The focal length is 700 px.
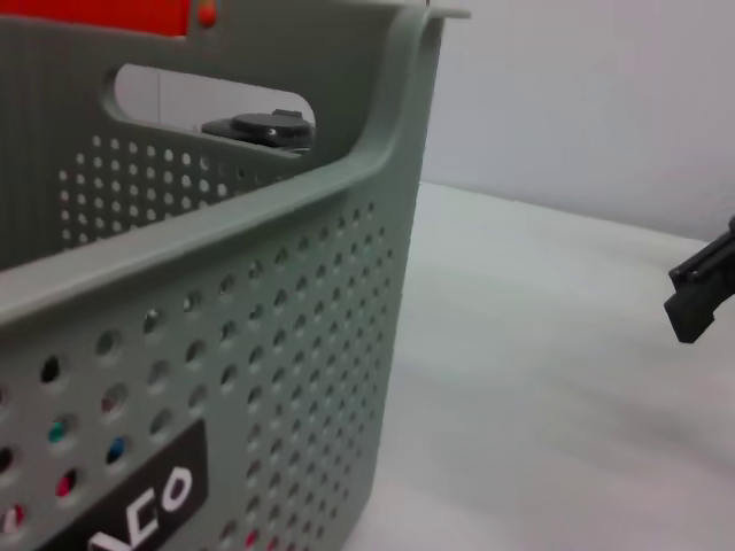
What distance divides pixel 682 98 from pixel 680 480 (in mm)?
457

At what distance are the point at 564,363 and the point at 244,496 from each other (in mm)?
301

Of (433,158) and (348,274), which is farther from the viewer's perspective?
(433,158)

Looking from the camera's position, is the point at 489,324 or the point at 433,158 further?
the point at 433,158

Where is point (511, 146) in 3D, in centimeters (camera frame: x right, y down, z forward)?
(16.2, -14.3, 74.8)

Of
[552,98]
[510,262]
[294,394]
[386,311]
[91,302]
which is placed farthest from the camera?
[552,98]

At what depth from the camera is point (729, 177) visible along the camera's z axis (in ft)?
2.200

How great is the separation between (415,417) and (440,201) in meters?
0.400

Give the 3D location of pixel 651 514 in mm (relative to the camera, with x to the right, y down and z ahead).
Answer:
(126, 102, 306)

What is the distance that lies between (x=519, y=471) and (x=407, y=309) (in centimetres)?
17.0

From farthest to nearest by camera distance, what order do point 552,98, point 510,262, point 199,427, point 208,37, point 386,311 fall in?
point 552,98 → point 510,262 → point 208,37 → point 386,311 → point 199,427

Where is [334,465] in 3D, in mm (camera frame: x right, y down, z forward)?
(-8, 59, 223)

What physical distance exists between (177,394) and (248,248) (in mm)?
32

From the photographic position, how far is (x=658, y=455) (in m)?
0.347

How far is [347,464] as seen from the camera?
23.5 cm

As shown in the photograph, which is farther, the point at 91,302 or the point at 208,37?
the point at 208,37

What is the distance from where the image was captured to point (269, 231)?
14.9cm

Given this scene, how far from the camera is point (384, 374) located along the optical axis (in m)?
0.254

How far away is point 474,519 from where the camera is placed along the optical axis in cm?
29.4

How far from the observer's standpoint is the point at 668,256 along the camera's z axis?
0.619 m

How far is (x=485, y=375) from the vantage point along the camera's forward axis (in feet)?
1.326

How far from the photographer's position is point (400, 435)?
1.128 feet

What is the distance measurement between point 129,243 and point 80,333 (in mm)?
15
